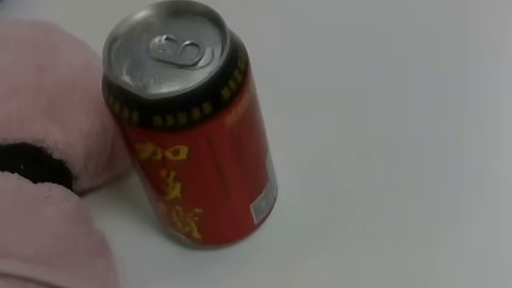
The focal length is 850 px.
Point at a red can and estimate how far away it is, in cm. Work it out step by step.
Position in the image: (178, 86)
Opposite edges: (131, 151), (256, 95)
Size in pixels = sqrt((256 - 131)^2 + (151 - 95)^2) = 137 px
Physical size ≈ 5.3 cm
Depth = focal length * physical size / size in pixels = 850 * 5.3 / 137 = 32.9 cm
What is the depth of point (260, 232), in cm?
41.0
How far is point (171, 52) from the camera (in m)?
0.320
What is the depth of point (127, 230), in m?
0.423
